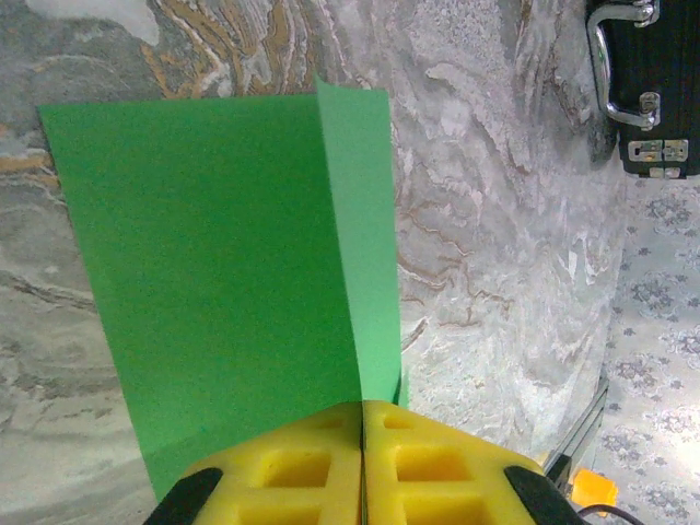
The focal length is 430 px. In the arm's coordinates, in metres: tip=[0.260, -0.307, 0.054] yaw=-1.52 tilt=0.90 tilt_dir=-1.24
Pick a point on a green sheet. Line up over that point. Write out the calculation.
Green sheet: pixel (232, 219)
Spot straight below the gripper: (250, 370)
Error right in the image ≈ -0.017 m
Error up in the image ≈ 0.045 m
Image right, in the arm's axes = (cos(yaw), sin(yaw)) = (cos(-1.52), sin(-1.52)) = (0.051, -0.999)
Image up, in the arm's axes = (-sin(yaw), cos(yaw)) = (0.999, 0.051)
Move = error right · image right + error up · image up = -0.017 · (0.051, -0.999) + 0.045 · (0.999, 0.051) = (0.044, 0.019) m
Goal = tip + move = (0.260, -0.307) + (0.044, 0.019) = (0.304, -0.288) m
Length of the move = √(0.044² + 0.019²) = 0.048 m
Lined up before moving (within 0.02 m)? 0.048 ≥ 0.02, so no
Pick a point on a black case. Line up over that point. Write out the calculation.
Black case: pixel (645, 41)
Spot straight below the gripper: (250, 370)
Error right in the image ≈ 0.293 m
Error up in the image ≈ 0.132 m
Image right, in the arm's axes = (cos(yaw), sin(yaw)) = (cos(-1.52), sin(-1.52)) = (0.051, -0.999)
Image up, in the arm's axes = (-sin(yaw), cos(yaw)) = (0.999, 0.051)
Move = error right · image right + error up · image up = 0.293 · (0.051, -0.999) + 0.132 · (0.999, 0.051) = (0.147, -0.286) m
Goal = tip + move = (0.260, -0.307) + (0.147, -0.286) = (0.407, -0.593) m
Length of the move = √(0.147² + (-0.286)²) = 0.322 m
Lined up before moving (within 0.02 m)? 0.322 ≥ 0.02, so no
